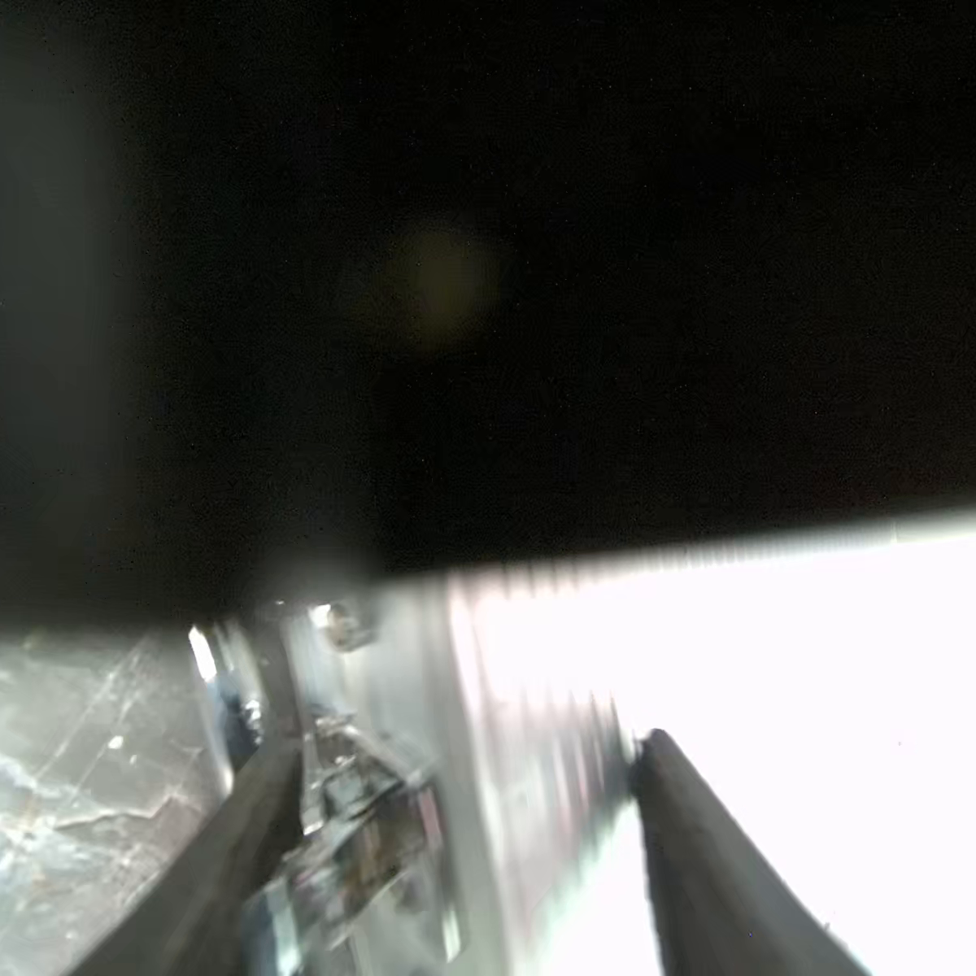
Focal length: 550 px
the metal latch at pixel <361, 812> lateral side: left
